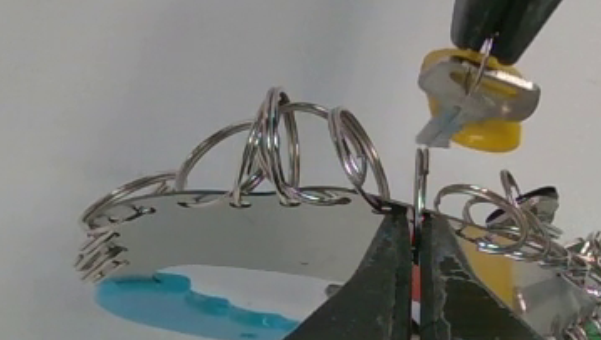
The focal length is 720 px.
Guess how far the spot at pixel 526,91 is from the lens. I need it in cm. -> 13.7 centimeters
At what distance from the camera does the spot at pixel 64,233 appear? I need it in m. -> 0.367 meters
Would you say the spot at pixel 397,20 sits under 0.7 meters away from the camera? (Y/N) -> Y
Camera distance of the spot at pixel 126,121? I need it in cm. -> 38.0 centimeters
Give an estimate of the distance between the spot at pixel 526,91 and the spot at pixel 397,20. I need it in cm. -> 22.2 centimeters
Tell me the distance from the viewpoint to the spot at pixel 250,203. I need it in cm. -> 15.1 centimeters
